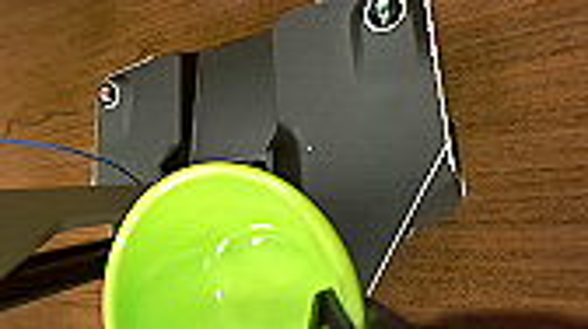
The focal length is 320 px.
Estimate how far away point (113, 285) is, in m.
0.143
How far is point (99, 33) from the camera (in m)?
1.001
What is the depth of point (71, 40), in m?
1.049
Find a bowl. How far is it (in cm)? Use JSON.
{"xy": [229, 253], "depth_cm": 16.6}
